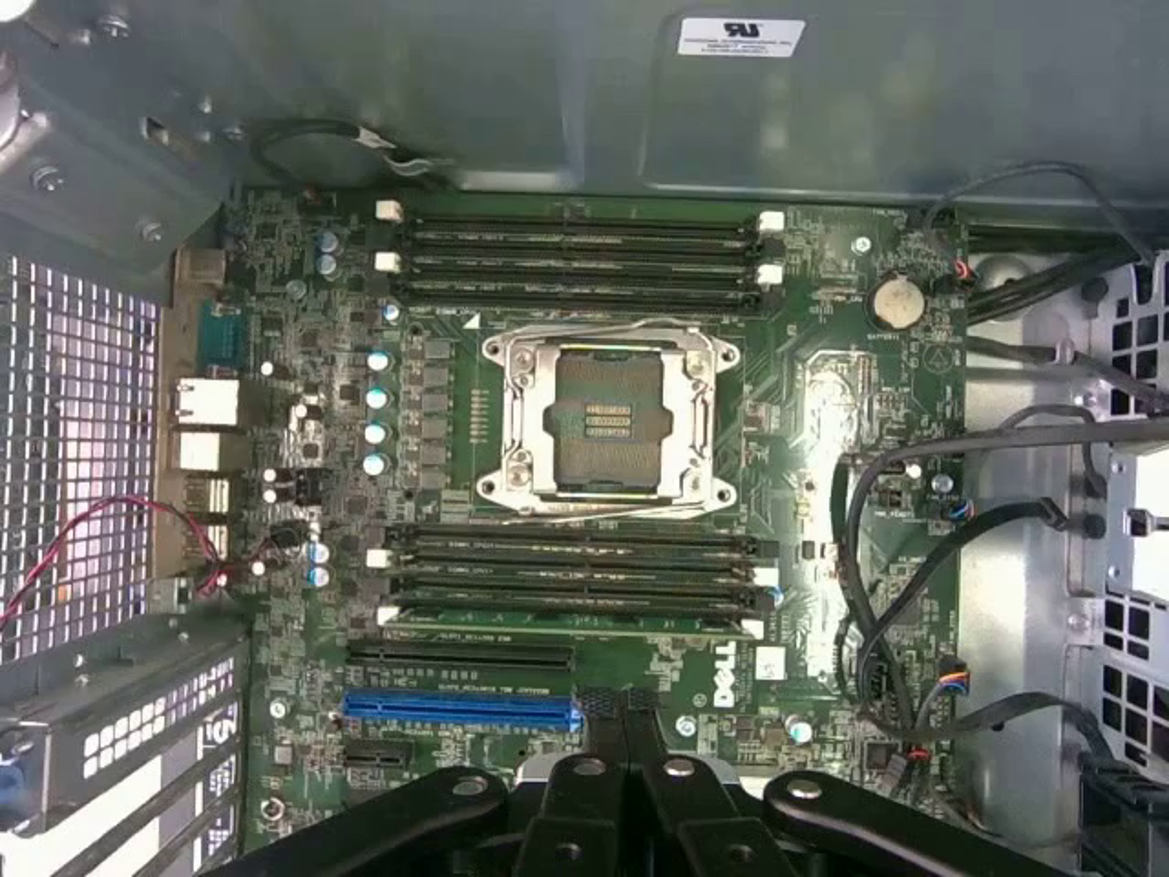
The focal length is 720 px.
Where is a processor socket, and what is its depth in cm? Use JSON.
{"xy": [607, 402], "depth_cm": 29.1}
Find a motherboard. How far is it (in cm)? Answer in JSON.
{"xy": [550, 428], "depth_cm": 29.1}
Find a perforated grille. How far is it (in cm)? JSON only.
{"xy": [79, 338], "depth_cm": 22.1}
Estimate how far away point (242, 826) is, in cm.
29.2
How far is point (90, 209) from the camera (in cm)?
20.3
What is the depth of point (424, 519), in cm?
29.5
